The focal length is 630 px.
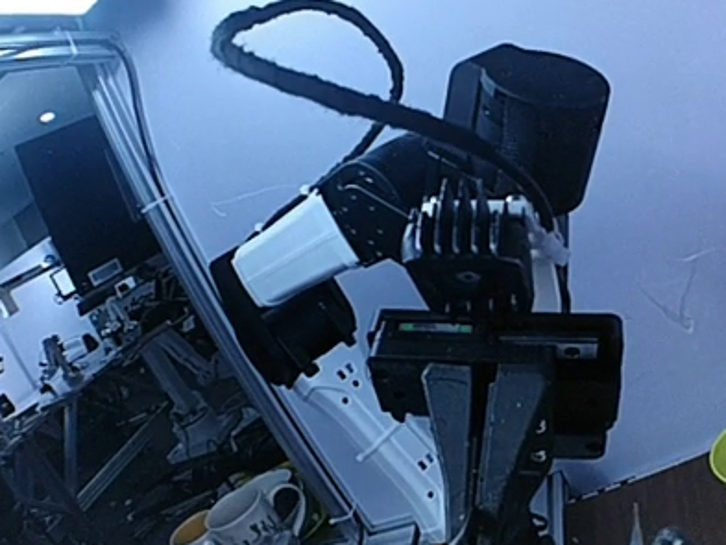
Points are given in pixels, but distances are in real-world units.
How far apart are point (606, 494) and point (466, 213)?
61.2 cm

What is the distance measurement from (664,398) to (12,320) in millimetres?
3964

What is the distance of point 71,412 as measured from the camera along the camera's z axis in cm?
368.8

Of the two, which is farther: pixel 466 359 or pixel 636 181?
pixel 636 181

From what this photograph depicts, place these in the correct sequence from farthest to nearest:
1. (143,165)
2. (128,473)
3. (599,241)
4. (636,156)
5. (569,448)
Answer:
(128,473), (143,165), (599,241), (636,156), (569,448)

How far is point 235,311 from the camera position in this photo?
0.522 metres

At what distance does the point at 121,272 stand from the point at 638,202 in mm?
686

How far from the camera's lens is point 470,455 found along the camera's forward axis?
0.212 m

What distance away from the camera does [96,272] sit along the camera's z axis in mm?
837

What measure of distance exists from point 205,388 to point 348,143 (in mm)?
895

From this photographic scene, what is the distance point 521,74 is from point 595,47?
38.4 centimetres

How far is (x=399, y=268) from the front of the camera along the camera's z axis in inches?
26.66

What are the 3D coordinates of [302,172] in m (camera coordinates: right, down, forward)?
(-0.069, -0.110, 0.696)

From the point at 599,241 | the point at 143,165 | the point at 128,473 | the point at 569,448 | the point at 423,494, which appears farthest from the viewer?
the point at 128,473

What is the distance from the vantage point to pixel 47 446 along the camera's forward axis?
3.434m

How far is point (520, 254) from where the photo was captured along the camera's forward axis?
0.171 m

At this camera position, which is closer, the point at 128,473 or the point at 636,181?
the point at 636,181

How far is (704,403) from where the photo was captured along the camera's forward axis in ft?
2.175

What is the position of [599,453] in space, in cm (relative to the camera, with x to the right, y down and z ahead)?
(9.9, 7.9, 24.8)

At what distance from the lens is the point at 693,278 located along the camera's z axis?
0.621 metres

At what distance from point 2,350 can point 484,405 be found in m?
4.049

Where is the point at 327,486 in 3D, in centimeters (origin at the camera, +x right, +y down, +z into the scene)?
(-5.3, 29.1, 82.4)

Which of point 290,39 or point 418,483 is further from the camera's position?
point 290,39
